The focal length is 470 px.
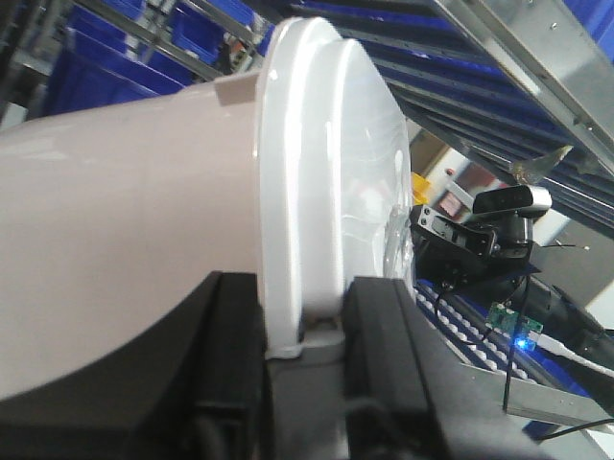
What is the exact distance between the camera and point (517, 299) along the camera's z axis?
48.7 centimetres

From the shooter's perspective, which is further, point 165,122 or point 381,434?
point 165,122

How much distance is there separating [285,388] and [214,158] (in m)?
0.063

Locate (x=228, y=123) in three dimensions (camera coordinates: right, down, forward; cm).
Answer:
(-1.8, -2.5, 13.4)

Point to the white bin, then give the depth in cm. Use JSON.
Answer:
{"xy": [144, 240], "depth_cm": 13.0}

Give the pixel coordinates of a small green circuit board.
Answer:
(507, 322)

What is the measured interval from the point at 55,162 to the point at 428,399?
149mm

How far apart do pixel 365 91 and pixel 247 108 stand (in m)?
0.036

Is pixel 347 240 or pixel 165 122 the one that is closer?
pixel 347 240

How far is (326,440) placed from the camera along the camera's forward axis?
0.274 ft

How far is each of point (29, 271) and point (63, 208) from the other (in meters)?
0.025

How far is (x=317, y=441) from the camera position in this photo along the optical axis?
83 millimetres

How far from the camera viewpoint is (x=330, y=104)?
10.8 cm

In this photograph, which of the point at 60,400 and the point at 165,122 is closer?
the point at 60,400

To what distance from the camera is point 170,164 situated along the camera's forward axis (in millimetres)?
132

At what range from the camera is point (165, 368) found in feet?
0.241

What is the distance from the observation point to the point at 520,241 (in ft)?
1.432

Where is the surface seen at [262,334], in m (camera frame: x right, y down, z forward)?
(-0.006, 0.024, 0.092)

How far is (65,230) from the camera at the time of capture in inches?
5.81
